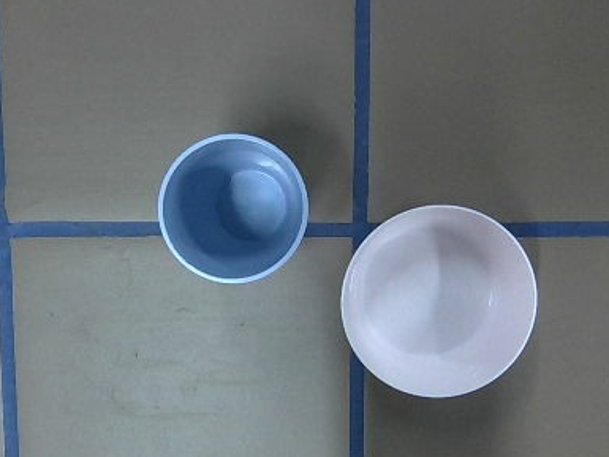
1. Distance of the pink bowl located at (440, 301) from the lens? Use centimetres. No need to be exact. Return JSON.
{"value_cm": 49}
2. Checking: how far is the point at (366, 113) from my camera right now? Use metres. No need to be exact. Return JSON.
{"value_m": 0.48}
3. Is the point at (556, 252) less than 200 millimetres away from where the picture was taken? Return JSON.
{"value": false}
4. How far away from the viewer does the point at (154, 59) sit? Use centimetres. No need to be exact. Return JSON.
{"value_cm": 48}
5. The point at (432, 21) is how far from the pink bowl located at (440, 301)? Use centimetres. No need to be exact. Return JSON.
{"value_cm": 18}
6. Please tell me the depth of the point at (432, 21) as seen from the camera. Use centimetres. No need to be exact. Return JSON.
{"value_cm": 48}
